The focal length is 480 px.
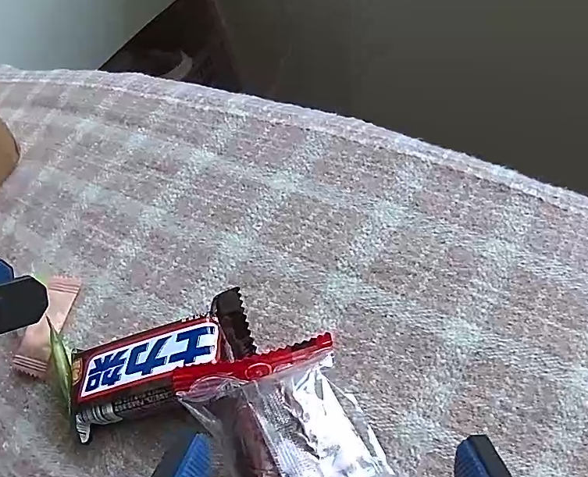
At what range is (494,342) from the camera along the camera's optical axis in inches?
6.05

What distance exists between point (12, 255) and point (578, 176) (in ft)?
2.18

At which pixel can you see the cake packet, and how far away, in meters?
[308, 450], 0.118 meters

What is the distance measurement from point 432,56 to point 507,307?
50.9cm

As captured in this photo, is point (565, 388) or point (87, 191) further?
point (87, 191)

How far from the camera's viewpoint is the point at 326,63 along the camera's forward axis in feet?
2.28

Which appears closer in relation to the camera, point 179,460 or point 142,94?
point 179,460

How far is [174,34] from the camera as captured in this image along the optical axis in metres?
0.75

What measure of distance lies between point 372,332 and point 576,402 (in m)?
0.08

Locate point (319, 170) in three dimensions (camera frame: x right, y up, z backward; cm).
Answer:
(1.1, 3.0, -21.2)

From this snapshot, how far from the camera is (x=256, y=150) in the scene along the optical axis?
228 millimetres

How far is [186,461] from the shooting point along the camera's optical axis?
0.319 feet

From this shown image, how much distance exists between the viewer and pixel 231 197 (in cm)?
21.5

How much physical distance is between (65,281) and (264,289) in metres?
0.10

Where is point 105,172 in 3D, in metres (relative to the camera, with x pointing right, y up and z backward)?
(-0.101, 0.038, -0.245)

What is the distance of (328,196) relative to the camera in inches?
8.00

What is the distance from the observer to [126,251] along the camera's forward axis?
0.21 metres

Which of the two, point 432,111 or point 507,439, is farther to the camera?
point 432,111
